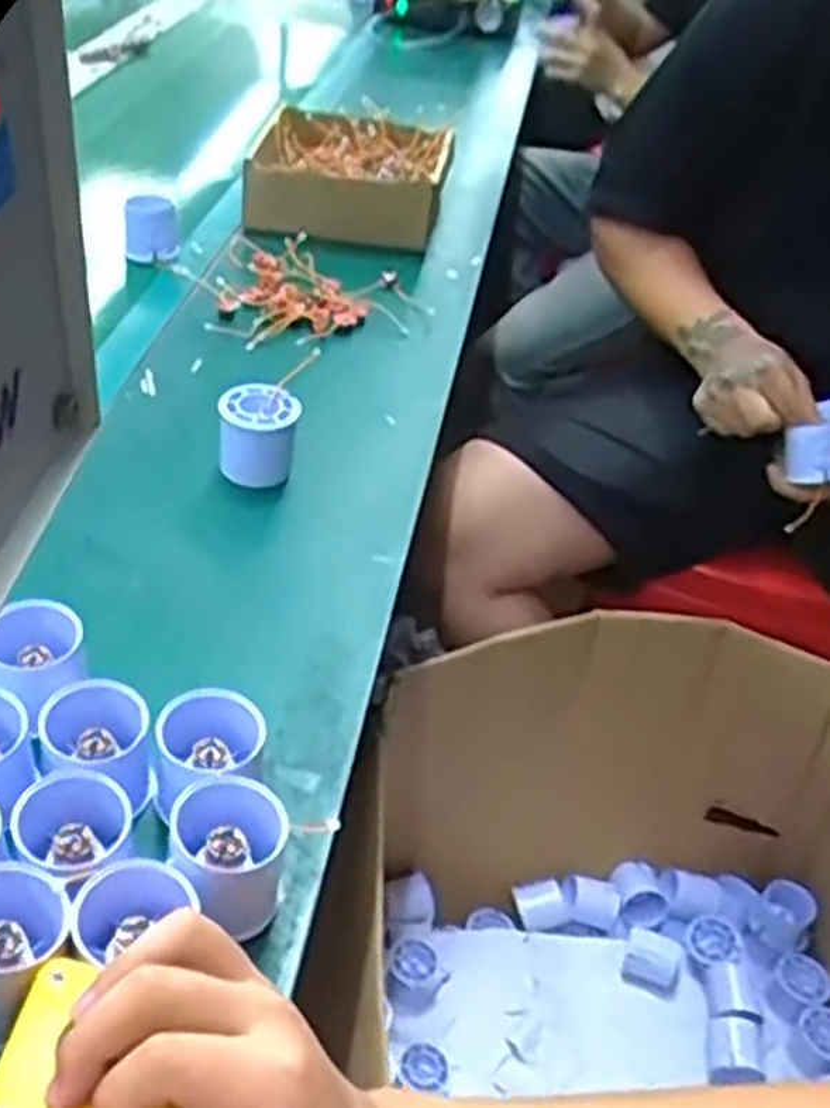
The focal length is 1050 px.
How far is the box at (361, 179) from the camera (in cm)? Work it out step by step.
Edges: (244, 164), (440, 191)
Actual size ~ 20.9 cm
Size in pixels = sqrt((440 - 244)**2 + (191 - 164)**2) = 198 px
Distance = focal length * actual size / size in pixels = 1050 * 20.9 / 198 = 110.8 cm
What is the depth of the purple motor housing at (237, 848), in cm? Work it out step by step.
Edges: (239, 775), (239, 943)
Actual size ~ 7.6 cm
Size in pixels = 943 - 775 = 168 px
Distance = focal length * actual size / size in pixels = 1050 * 7.6 / 168 = 47.5 cm
